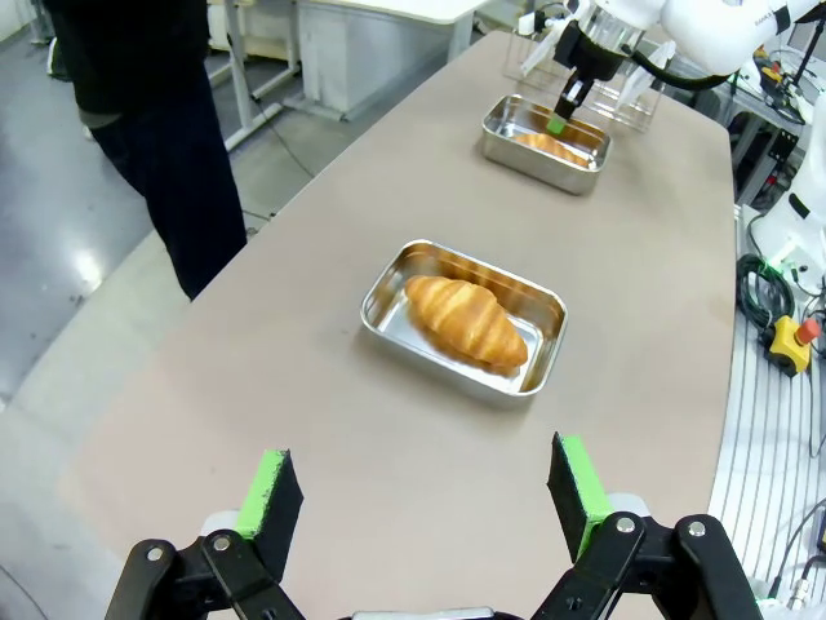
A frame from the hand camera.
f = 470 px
**Question:** Please work out how wide the croissant seen at <460, 310> is.
**Answer:** 67 millimetres

**Question:** Length of the croissant seen at <460, 310>?
**Answer:** 140 millimetres

